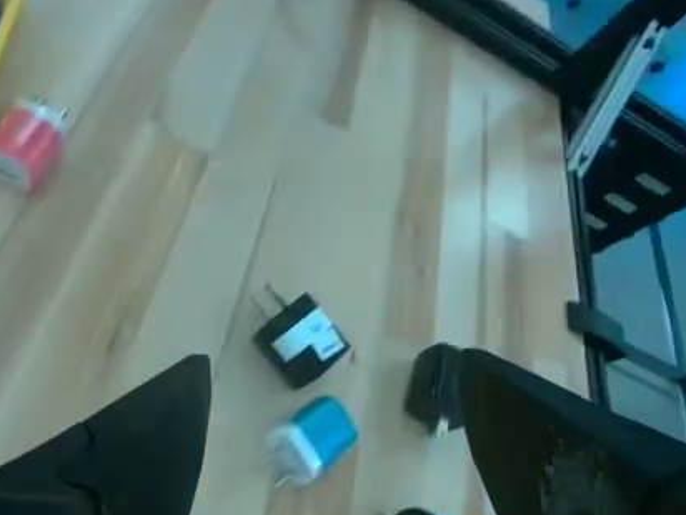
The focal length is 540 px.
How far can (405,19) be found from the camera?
0.54 metres

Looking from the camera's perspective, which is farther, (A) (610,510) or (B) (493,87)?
(B) (493,87)

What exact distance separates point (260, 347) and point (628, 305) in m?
2.14

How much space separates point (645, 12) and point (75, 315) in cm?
56.7

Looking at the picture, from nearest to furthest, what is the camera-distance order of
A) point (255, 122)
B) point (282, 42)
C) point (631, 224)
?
point (255, 122) → point (282, 42) → point (631, 224)

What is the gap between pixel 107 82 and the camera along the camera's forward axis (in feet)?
1.06

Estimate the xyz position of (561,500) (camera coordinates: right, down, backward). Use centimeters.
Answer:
(3.0, 3.3, -7.5)

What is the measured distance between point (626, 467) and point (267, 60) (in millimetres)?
396

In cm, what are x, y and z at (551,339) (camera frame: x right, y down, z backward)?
(15.7, 6.2, -42.2)

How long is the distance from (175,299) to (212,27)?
223 millimetres

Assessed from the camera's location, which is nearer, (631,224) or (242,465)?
(242,465)

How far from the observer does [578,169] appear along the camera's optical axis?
0.56m

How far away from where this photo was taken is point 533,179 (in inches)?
20.30

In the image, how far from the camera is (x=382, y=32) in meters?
0.51

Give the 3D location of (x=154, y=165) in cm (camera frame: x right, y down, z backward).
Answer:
(-11.3, -5.5, -31.4)

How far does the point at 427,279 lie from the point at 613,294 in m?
1.97

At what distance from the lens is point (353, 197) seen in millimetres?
386

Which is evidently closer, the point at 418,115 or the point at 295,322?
the point at 295,322

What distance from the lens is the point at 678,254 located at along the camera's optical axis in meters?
2.46

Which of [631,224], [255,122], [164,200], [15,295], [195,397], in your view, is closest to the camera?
[195,397]

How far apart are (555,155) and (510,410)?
518 mm

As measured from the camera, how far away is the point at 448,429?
315 millimetres

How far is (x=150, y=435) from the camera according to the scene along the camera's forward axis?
6.9 cm
